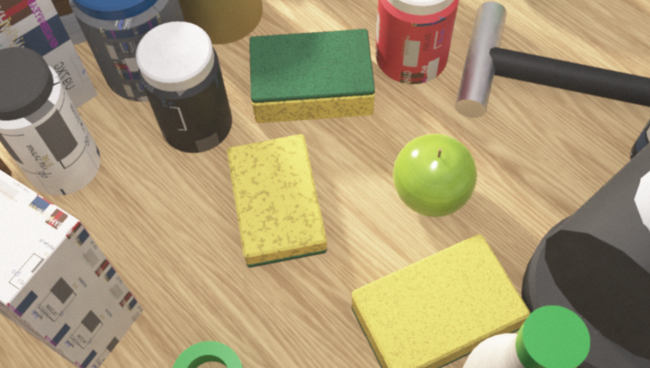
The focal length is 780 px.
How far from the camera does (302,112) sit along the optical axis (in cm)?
66.6

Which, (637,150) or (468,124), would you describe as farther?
(468,124)

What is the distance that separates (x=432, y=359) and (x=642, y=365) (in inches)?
5.71

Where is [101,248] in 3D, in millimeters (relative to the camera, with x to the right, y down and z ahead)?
(-180, 52, 627)

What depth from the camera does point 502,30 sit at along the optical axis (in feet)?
2.283

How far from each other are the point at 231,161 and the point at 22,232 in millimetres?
211

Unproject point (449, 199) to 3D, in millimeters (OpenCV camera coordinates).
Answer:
(94, 12, 590)

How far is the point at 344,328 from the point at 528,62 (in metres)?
0.281

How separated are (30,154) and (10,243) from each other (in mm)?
149

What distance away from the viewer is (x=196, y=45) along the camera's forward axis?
585 millimetres

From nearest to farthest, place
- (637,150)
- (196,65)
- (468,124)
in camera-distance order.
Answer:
1. (196,65)
2. (637,150)
3. (468,124)

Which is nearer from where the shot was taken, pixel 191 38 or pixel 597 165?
pixel 191 38

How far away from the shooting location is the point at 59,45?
0.623m

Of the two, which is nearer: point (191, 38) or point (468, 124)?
point (191, 38)

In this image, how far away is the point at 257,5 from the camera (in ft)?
2.334

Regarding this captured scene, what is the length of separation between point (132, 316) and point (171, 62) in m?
0.194

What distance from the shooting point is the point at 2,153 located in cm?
67.1

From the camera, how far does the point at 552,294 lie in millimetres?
563

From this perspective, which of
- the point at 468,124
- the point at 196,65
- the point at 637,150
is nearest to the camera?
the point at 196,65

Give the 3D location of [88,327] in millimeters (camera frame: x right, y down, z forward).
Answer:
(-162, 99, 534)

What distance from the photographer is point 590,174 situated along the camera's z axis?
64.7 centimetres

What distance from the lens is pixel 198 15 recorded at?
687 mm

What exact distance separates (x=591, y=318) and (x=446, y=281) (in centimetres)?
10.8
